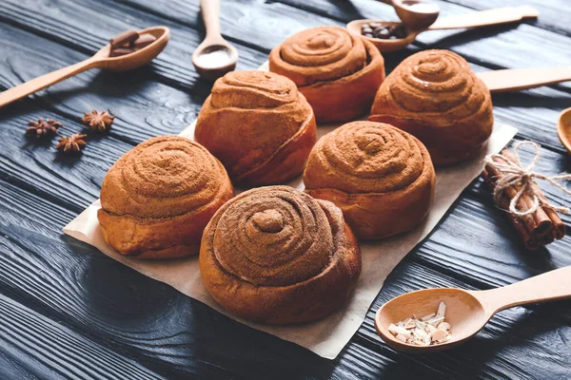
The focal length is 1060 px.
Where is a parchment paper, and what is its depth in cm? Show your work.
Location: (372, 256)
Opposite edges: (68, 234), (513, 135)
Size in pixels = sqrt((513 - 68)^2 + (234 - 135)^2) = 456 px
True size ≈ 29.2 cm
Distance from the camera = focal length * true size / size in pixels = 1060 * 29.2 / 456 = 67.9 cm
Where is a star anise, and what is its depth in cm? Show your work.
Location: (43, 127)
Opposite edges: (26, 130), (62, 125)
Size in pixels = sqrt((62 - 26)^2 + (130 - 125)^2) = 36 px
True size ≈ 2.7 cm
Distance from the camera = focal length * true size / size in pixels = 1060 * 2.7 / 36 = 79.5 cm
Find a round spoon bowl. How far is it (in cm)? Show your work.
Location: (427, 304)
Opposite edges: (375, 320), (484, 312)
Size in pixels = sqrt((484 - 375)^2 + (320 - 312)^2) = 109 px
True size ≈ 6.6 cm
Distance from the camera = focal length * true size / size in pixels = 1060 * 6.6 / 109 = 64.2 cm
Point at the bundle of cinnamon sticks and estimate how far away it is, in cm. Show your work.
Location: (529, 223)
Opposite edges: (487, 164), (551, 241)
Size in pixels = sqrt((551 - 487)^2 + (241 - 164)^2) = 100 px
True size ≈ 6.4 cm
Distance from the camera = focal length * true size / size in pixels = 1060 * 6.4 / 100 = 67.8 cm
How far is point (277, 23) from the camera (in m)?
0.910
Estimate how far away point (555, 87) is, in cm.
82.7
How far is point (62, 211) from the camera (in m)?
0.721
